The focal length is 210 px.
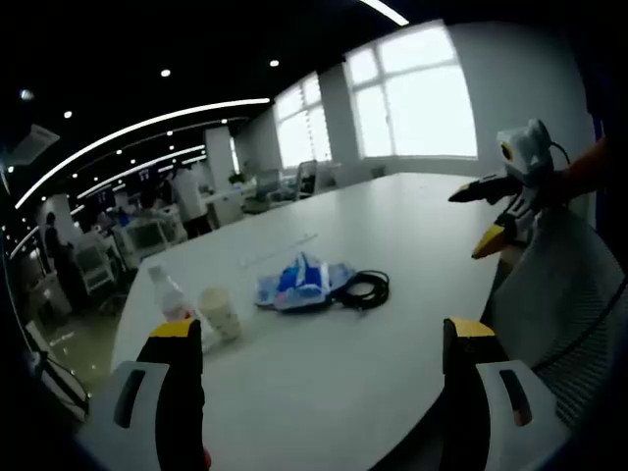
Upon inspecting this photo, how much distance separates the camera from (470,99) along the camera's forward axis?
847 millimetres

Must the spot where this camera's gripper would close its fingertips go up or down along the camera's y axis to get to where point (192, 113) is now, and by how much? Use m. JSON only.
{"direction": "up", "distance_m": 1.683}

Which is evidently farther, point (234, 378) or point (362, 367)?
point (234, 378)

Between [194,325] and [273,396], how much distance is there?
0.456 feet

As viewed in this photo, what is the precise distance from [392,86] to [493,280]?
1670mm

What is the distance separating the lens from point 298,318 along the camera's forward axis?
0.201m

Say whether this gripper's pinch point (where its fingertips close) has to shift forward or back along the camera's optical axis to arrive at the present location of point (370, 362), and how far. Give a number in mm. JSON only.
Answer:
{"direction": "forward", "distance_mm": 30}

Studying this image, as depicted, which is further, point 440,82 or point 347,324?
point 440,82

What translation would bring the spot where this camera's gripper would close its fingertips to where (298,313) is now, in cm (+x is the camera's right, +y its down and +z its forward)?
(-2.1, 3.0, 7.9)

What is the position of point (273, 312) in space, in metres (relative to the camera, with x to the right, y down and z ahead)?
(-0.053, 0.085, 0.214)

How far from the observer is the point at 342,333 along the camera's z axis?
17.8 cm

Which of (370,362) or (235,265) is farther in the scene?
(235,265)

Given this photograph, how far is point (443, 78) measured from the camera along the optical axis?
3.047 feet

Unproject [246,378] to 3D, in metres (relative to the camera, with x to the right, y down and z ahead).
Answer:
(-0.083, 0.158, 0.179)

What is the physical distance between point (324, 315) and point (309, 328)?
0.065 ft

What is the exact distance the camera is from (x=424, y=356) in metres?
0.140

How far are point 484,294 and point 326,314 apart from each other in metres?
0.157

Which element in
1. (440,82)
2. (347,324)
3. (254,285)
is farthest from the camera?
(440,82)

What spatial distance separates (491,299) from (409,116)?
1.555 m

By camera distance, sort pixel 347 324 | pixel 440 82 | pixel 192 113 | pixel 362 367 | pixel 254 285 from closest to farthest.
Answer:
pixel 362 367 → pixel 347 324 → pixel 254 285 → pixel 440 82 → pixel 192 113

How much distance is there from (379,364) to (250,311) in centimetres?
15.4

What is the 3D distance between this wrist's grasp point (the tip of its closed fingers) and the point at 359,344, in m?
0.074

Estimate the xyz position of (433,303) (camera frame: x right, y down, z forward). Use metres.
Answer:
(0.101, 0.062, 0.162)

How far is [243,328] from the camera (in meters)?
0.214

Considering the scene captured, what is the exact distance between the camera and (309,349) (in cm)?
17.9

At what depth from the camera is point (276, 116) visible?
8.085 feet

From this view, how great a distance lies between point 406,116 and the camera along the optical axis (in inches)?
50.53
